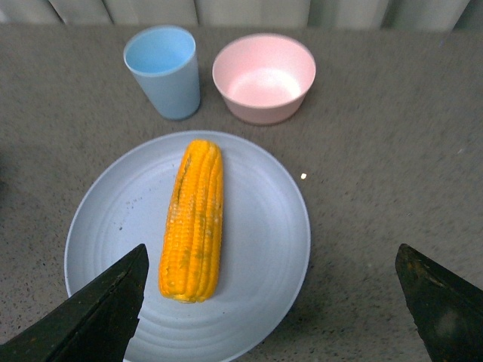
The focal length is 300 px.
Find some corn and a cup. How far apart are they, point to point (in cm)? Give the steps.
Corn: pixel (190, 256), depth: about 23.8 cm
Cup: pixel (160, 54), depth: about 34.8 cm
Gap in the image plane: about 21.5 cm
Depth gap = 34.8 - 23.8 = 11.0 cm
Total distance = sqrt(gap in the image plane^2 + depth gap^2) = sqrt(21.5^2 + 11.0^2) = 24.2 cm
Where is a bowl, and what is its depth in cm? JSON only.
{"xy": [264, 72], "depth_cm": 39.7}
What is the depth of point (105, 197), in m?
0.307
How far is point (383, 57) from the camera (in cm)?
41.2
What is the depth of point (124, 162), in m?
0.314
